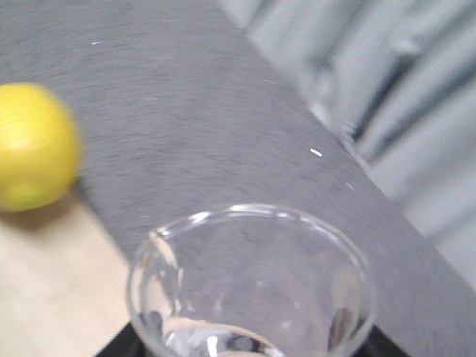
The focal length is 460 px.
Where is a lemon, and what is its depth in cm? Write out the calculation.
Position in the image: (18, 130)
Edge pixels: (9, 84), (34, 207)
Size in the image = √((34 − 9)² + (207 − 84)²) = 126 px
Actual size ≈ 7.4 cm
Depth = focal length × actual size / size in the image = 460 × 7.4 / 126 = 27.0 cm
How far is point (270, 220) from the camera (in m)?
0.10
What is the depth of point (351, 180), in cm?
53.3
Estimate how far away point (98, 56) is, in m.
0.44
